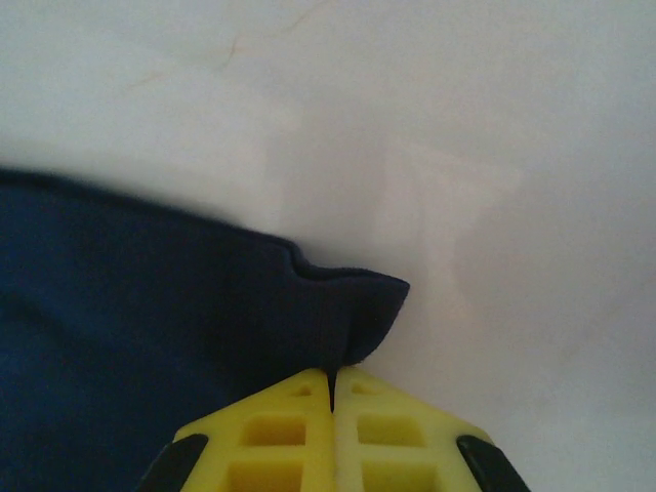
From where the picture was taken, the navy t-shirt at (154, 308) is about 0.102 meters away.
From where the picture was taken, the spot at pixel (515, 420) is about 0.108 meters away.
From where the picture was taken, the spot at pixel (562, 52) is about 0.090 meters away.
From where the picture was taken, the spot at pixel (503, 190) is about 0.096 meters away.
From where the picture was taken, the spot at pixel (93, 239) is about 0.097 meters away.
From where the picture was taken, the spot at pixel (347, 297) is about 0.097 meters away.
